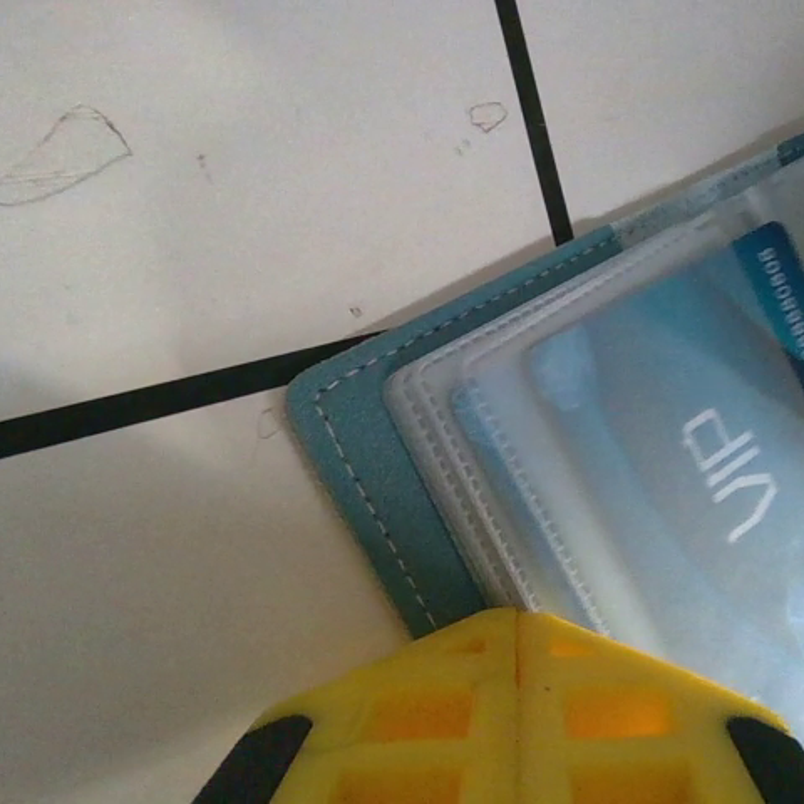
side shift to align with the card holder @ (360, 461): left: 2 centimeters
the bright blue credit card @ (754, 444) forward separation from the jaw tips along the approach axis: 2 centimeters
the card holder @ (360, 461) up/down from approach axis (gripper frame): up: 3 centimeters
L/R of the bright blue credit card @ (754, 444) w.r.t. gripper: right
